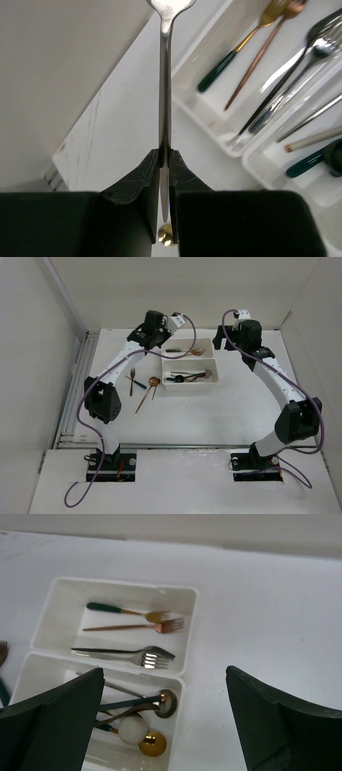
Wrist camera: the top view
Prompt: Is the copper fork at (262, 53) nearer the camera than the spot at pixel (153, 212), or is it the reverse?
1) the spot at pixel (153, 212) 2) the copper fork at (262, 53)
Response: 1) the spot at pixel (153, 212)

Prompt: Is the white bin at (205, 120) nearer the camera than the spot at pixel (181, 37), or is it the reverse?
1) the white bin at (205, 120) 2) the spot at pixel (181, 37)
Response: 1) the white bin at (205, 120)

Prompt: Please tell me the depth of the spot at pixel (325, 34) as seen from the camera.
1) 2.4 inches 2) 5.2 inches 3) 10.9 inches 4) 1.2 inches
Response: 3) 10.9 inches

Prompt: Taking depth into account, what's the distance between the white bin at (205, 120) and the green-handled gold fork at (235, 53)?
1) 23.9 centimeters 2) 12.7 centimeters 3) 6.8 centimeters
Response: 2) 12.7 centimeters

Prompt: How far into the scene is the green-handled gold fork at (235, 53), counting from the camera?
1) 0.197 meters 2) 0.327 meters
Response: 2) 0.327 meters

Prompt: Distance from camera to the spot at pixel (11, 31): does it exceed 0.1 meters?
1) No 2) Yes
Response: 2) Yes

